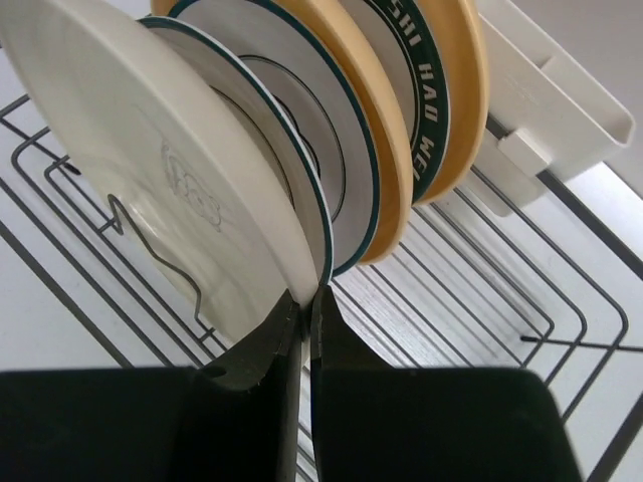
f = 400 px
How much extra distance from the camera does the spot at [598, 272] have compared with the spot at [260, 51]? Roughly is fine. Answer in a sentence. The spot at [598, 272] sits 178 millimetres further back.
Identify the one closer to the camera: the spot at [324, 96] or the spot at [77, 194]. Tell me briefly. Closer: the spot at [324, 96]
How far off is the spot at [33, 119] from whoever took this picture? Roughly is fine. Tell me briefly. Maybe 332 millimetres.
How far would I have to move to get from the spot at [324, 96] to the spot at [77, 194] in a straight line? Roughly is fine. Tell me briefly. Approximately 260 millimetres.
